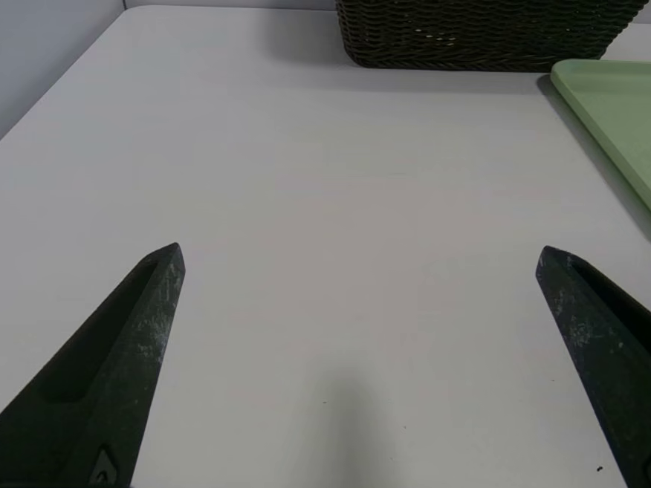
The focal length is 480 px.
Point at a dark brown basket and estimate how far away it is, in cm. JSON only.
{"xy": [403, 34], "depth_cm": 41.0}
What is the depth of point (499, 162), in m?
0.328
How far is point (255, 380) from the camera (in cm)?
20.0
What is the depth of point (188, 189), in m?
0.295
